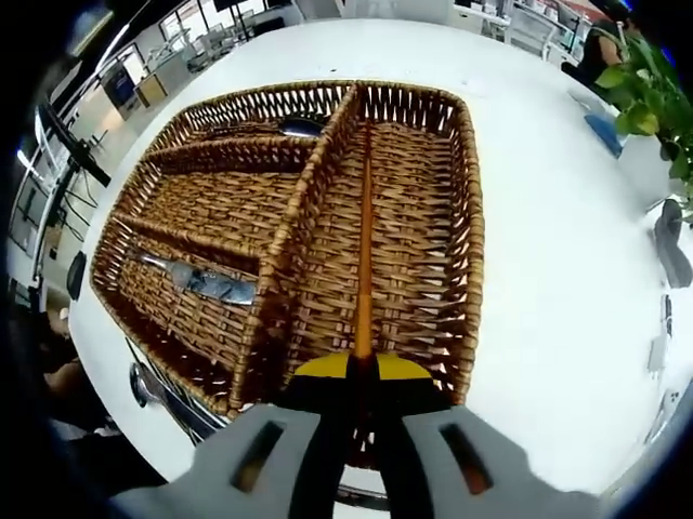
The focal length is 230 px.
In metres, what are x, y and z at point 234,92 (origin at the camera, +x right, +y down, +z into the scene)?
(-0.141, -0.180, 0.181)

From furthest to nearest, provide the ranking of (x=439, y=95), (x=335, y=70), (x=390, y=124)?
(x=335, y=70) → (x=390, y=124) → (x=439, y=95)

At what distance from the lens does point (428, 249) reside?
0.148m

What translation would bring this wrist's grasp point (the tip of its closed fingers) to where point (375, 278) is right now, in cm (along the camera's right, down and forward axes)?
(-0.2, -3.9, 1.5)

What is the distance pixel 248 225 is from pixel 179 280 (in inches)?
3.11

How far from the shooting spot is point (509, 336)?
127 millimetres

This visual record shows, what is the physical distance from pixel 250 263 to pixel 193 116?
0.871 feet

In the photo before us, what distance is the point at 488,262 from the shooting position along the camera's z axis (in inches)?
5.93

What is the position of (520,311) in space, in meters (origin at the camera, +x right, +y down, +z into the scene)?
(0.118, 0.045, 0.134)

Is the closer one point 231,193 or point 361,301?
point 361,301

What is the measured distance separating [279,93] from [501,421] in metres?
0.338

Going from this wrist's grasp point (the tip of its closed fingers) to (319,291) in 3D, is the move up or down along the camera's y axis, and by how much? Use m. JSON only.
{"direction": "up", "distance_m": 0.030}

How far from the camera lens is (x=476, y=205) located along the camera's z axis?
0.106 meters

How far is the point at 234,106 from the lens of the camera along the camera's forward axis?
19.7 cm

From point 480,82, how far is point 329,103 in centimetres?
27.2

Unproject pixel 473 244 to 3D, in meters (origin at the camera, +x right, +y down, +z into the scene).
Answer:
(0.054, -0.003, 0.099)

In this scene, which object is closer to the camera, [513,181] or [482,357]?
[482,357]

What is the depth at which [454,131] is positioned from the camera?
16.4 cm

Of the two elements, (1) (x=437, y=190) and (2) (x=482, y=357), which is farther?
(1) (x=437, y=190)

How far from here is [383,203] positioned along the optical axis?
163mm

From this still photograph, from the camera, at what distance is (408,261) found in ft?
0.479

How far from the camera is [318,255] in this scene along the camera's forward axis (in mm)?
149

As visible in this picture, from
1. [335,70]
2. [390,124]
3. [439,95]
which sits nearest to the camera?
[439,95]

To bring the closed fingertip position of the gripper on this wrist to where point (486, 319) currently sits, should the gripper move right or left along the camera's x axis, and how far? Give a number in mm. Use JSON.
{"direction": "right", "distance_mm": 75}

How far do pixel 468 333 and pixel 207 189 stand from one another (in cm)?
23.9

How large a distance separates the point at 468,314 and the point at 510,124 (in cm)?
27.5

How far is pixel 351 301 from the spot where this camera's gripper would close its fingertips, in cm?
3.2
